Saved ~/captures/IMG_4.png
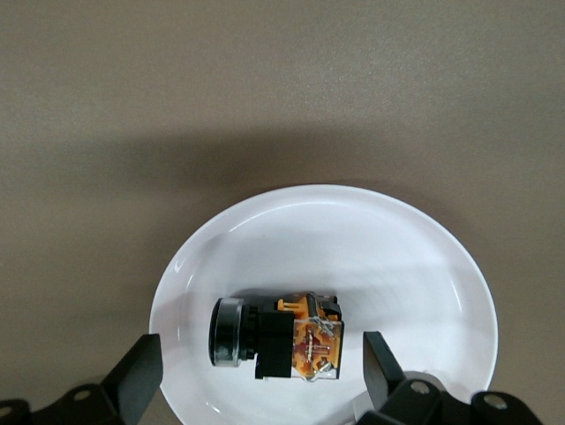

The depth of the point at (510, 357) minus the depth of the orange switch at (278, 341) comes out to 2.9 centimetres.
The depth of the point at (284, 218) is 18.0 centimetres.
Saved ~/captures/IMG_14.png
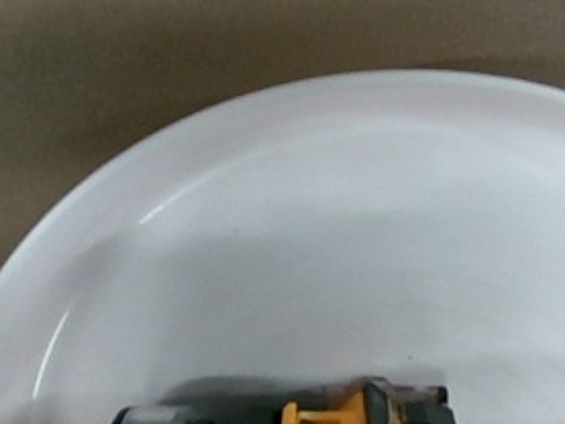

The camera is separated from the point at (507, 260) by 15.0 centimetres.
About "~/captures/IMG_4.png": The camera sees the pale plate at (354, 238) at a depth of 18.2 centimetres.
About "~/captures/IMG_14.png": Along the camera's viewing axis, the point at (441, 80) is 12.8 centimetres out.
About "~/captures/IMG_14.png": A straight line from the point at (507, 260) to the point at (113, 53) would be 8.4 centimetres long.
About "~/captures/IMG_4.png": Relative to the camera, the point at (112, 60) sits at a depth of 16.7 centimetres.
